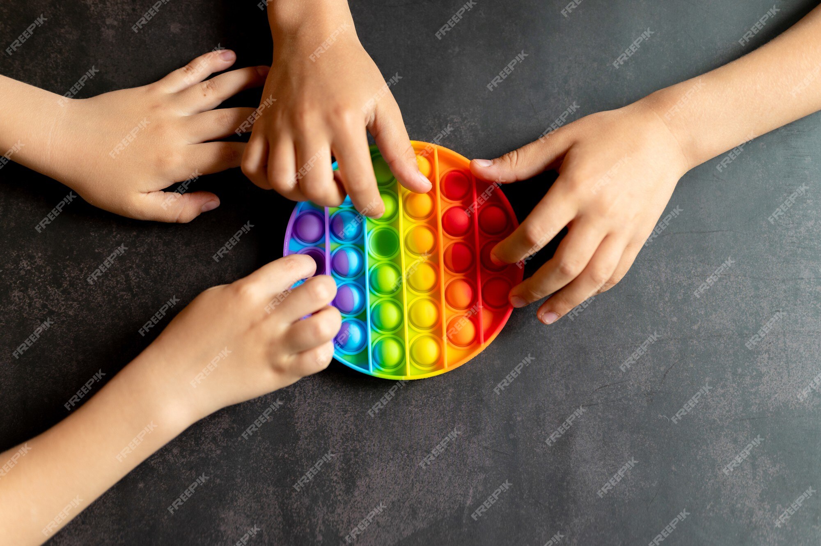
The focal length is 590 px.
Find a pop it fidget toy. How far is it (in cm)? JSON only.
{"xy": [413, 268], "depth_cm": 31.2}
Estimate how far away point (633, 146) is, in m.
0.305
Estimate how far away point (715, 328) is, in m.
0.332
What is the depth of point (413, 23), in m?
0.336
